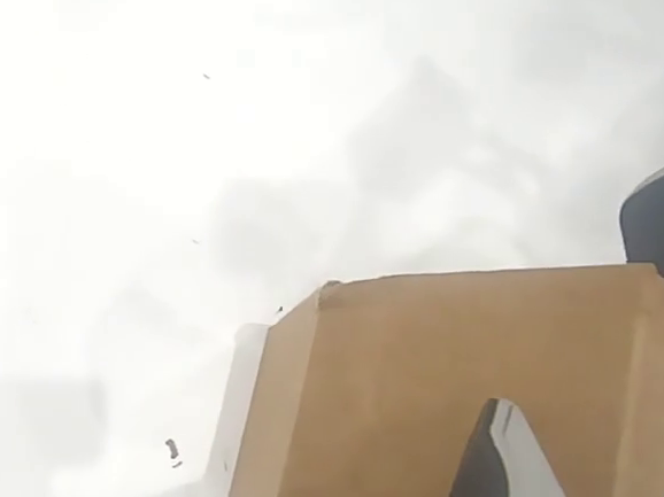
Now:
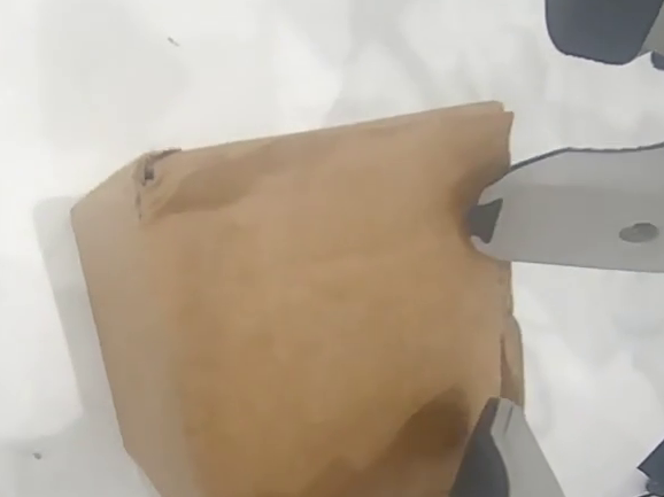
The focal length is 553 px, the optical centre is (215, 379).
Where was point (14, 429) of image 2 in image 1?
out of view
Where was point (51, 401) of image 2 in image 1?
out of view
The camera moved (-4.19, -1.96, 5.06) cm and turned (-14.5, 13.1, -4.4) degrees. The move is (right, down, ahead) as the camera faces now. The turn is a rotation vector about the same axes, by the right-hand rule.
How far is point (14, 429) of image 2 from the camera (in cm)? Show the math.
In image 1: out of view, so can't triangulate
Depth: about 16.5 cm
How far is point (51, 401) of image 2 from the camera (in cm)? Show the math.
In image 1: out of view, so can't triangulate
Depth: about 16.7 cm
